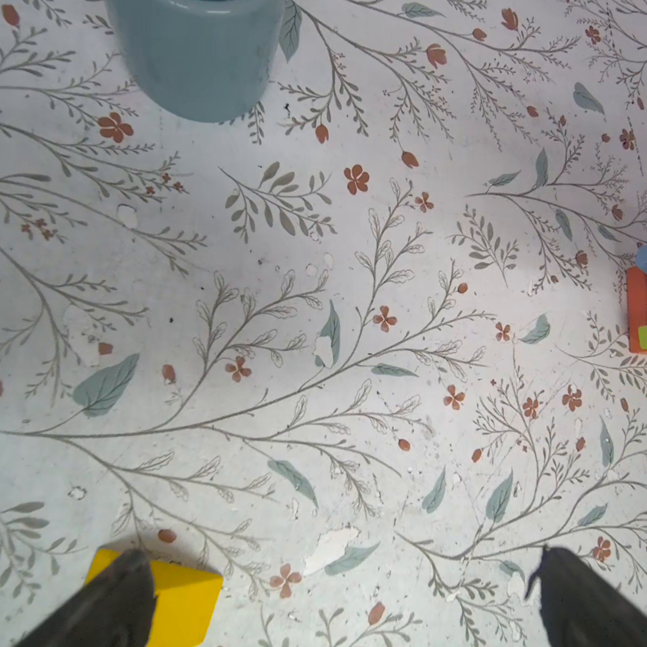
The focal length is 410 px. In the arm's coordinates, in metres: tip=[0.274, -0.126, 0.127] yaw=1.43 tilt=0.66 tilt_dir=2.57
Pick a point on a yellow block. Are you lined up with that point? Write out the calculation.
Yellow block: pixel (188, 590)
Where the gripper would land if it went straight down: (273, 475)
Offset right in the image ≈ -0.039 m
Offset up in the image ≈ -0.041 m
Image right, in the arm's axes = (cos(yaw), sin(yaw)) = (cos(1.43), sin(1.43)) = (0.140, 0.990)
Image up, in the arm's axes = (-sin(yaw), cos(yaw)) = (-0.990, 0.140)
Move = offset right × image right + offset up × image up = -0.039 × (0.140, 0.990) + (-0.041) × (-0.990, 0.140) = (0.035, -0.044) m
Target = tip + move = (0.274, -0.126) + (0.035, -0.044) = (0.309, -0.170) m
Length of the move = √(0.035² + (-0.044)²) = 0.056 m
Lined up (within 0.02 m)? 0.056 ≥ 0.02, so no
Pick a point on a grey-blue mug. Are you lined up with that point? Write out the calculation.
Grey-blue mug: pixel (197, 37)
Where the gripper would land if it went straight down: (273, 475)
Offset right in the image ≈ -0.041 m
Offset up in the image ≈ 0.168 m
Image right, in the arm's axes = (cos(yaw), sin(yaw)) = (cos(1.43), sin(1.43)) = (0.140, 0.990)
Image up, in the arm's axes = (-sin(yaw), cos(yaw)) = (-0.990, 0.140)
Move = offset right × image right + offset up × image up = -0.041 × (0.140, 0.990) + 0.168 × (-0.990, 0.140) = (-0.172, -0.017) m
Target = tip + move = (0.274, -0.126) + (-0.172, -0.017) = (0.102, -0.143) m
Length of the move = √((-0.172)² + (-0.017)²) = 0.173 m
Lined up (within 0.02 m)? 0.173 ≥ 0.02, so no
